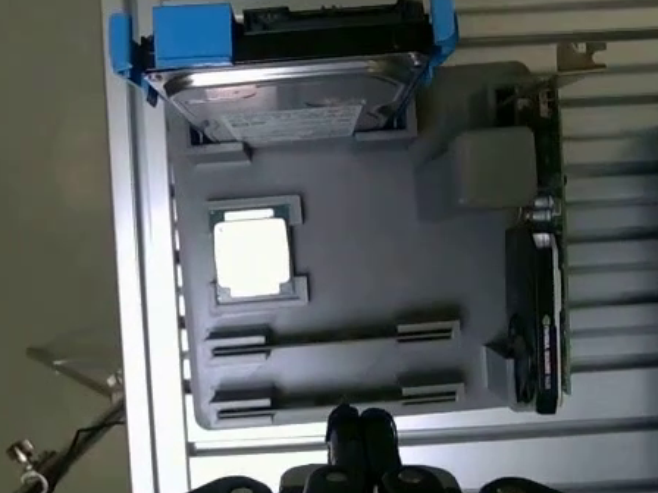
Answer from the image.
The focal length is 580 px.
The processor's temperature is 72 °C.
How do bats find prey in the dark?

Many bats use echolocation, listening for the echoes of their own calls.

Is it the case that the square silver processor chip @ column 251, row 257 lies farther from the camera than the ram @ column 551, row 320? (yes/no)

Yes

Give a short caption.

Computer parts on a grey holder

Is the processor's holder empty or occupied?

Occupied

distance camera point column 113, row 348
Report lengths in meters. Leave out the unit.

1.203

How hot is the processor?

72 °C

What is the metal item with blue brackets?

A hard drive

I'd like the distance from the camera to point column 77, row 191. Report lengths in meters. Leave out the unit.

1.207

